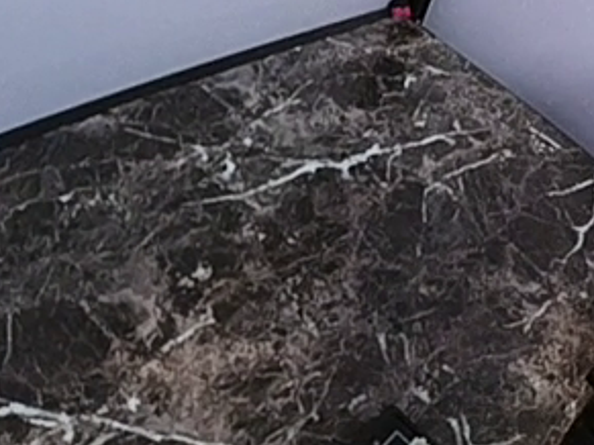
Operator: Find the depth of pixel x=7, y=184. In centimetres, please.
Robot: Pixel x=7, y=184 sits about 46.2 centimetres away.
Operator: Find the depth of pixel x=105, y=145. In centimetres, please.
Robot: Pixel x=105, y=145 sits about 51.6 centimetres away.
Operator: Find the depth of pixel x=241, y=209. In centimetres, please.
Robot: Pixel x=241, y=209 sits about 50.8 centimetres away.
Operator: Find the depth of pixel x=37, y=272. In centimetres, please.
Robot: Pixel x=37, y=272 sits about 42.0 centimetres away.
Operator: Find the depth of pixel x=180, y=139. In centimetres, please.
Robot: Pixel x=180, y=139 sits about 54.4 centimetres away.
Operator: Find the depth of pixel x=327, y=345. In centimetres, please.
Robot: Pixel x=327, y=345 sits about 44.6 centimetres away.
